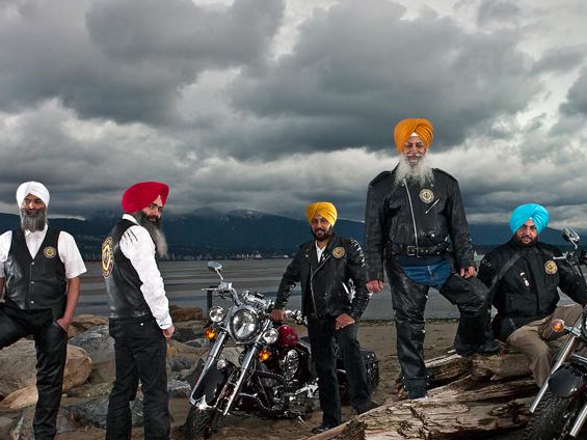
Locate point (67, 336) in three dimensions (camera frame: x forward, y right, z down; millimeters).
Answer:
(6282, -2246, 1178)

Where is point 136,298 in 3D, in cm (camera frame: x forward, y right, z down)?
(495, -123, 63)

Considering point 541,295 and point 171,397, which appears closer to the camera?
point 541,295

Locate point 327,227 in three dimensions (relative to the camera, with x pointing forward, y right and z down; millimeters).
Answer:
(6590, 381, 90)

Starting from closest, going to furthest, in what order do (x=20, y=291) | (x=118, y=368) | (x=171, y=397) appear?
(x=118, y=368) < (x=20, y=291) < (x=171, y=397)

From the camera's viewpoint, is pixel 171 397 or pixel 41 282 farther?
pixel 171 397

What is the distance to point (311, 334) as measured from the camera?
21.1 ft

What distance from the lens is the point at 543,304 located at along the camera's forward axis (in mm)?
5680

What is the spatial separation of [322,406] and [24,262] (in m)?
3.28

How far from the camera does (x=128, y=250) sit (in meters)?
4.92

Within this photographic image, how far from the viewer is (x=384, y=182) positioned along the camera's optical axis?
5.88 meters

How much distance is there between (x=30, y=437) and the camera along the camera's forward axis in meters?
6.66

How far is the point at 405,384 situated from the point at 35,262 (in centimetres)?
375

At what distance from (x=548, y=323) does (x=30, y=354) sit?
7.49 metres

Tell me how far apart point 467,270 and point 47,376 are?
4.21m

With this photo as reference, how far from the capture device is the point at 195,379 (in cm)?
700

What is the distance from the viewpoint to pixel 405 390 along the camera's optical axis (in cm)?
576

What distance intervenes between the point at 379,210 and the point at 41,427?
396 cm

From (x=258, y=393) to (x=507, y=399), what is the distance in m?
2.80

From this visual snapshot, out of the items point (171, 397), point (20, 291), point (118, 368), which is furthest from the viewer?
point (171, 397)

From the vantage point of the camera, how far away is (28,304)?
6.06 metres

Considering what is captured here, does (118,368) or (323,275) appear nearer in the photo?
(118,368)

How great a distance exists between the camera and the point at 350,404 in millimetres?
7238
